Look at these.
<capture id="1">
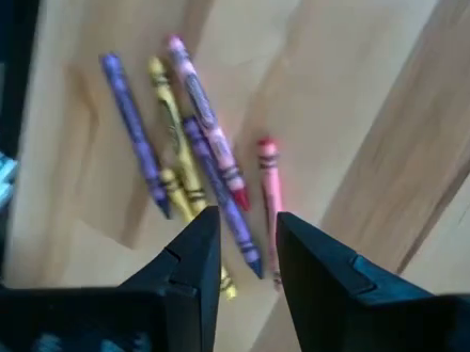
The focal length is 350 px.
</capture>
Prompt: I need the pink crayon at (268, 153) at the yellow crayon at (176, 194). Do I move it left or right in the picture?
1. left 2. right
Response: 1. left

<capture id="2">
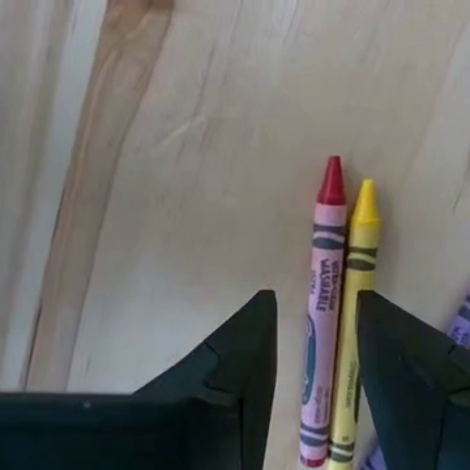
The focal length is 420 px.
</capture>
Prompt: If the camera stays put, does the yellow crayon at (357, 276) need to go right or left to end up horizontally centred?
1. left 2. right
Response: 1. left

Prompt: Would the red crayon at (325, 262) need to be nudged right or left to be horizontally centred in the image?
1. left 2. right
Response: 1. left

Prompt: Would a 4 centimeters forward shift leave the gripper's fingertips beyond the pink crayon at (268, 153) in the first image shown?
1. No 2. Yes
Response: 1. No

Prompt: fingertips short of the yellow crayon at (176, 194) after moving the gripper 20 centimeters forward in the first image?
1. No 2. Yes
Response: 1. No

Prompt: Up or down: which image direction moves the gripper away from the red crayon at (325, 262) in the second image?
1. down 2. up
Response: 1. down

